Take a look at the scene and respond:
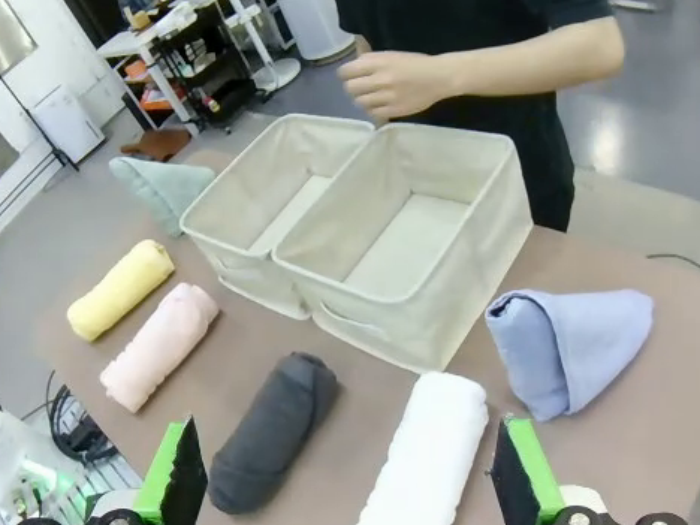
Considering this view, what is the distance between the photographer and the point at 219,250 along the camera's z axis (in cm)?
76.1

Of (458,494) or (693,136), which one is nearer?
(458,494)

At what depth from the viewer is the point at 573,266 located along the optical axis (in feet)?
2.185

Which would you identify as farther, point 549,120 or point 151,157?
point 151,157

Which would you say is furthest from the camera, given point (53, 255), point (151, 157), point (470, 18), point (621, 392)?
point (151, 157)

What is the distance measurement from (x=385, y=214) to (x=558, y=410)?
404mm

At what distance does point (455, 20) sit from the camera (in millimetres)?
689

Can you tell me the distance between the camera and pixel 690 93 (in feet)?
6.760

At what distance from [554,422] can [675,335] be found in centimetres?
18.1

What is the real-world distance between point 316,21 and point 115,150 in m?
1.759

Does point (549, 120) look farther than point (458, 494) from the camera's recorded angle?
Yes

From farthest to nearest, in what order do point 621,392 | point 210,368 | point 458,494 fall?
point 210,368, point 621,392, point 458,494

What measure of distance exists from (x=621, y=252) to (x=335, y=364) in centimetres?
40.5

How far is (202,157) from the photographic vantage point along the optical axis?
1215mm

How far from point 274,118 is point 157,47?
83.2 cm

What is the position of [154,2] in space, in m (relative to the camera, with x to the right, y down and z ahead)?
(-1.371, -1.863, 3.391)

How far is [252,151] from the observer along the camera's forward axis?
88.1 cm

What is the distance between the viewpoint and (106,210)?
3164 mm

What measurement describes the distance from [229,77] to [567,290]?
3.107 metres

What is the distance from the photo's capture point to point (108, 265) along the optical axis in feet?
3.513

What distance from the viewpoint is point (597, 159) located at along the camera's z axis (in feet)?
6.563

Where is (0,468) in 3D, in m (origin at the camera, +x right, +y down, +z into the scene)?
(-0.659, 0.384, 0.824)

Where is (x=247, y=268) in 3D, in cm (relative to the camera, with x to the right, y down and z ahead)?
(-14.3, 0.8, 74.9)
